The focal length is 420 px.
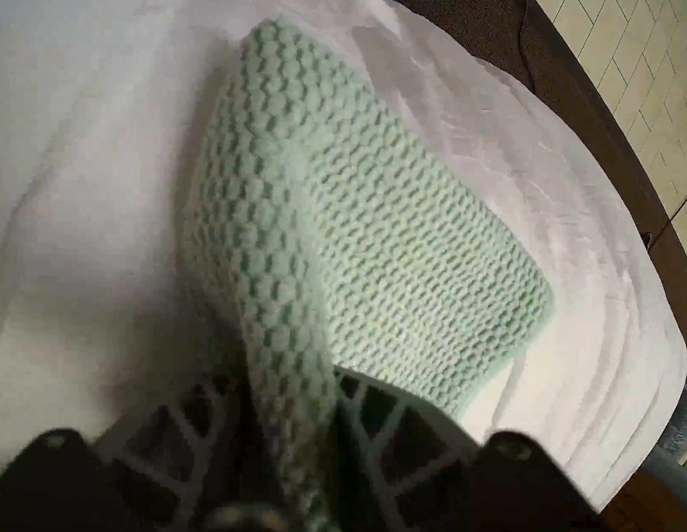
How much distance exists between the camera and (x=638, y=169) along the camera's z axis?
1788 mm

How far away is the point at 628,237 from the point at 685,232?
2887 mm

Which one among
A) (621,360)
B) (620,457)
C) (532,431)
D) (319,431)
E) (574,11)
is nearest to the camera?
(319,431)

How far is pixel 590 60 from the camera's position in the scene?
1.28m

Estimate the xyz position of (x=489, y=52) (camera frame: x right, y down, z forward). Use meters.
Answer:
(0.387, -0.552, 1.058)

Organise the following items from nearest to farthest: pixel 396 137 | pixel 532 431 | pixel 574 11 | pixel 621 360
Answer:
pixel 396 137
pixel 532 431
pixel 621 360
pixel 574 11

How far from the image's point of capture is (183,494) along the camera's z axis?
6.2 centimetres

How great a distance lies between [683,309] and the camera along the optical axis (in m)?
3.35

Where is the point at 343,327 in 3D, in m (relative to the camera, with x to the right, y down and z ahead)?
(0.000, 0.018, 0.120)

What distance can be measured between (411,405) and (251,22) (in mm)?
114

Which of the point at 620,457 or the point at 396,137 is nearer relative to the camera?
the point at 396,137

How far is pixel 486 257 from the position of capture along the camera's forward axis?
0.466ft

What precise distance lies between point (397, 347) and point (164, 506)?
8.5 cm

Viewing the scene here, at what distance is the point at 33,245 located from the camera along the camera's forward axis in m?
0.07

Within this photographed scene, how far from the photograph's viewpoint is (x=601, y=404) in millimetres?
305

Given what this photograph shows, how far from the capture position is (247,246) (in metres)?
0.09

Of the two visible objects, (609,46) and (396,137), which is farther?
(609,46)

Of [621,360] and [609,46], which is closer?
[621,360]

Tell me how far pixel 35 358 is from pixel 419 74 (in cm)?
22.2

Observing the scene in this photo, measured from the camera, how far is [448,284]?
137 millimetres

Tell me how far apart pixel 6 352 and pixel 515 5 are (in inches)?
51.00

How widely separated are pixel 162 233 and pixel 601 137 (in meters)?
1.81

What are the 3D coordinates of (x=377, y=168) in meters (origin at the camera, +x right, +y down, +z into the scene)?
(0.010, -0.027, 0.114)
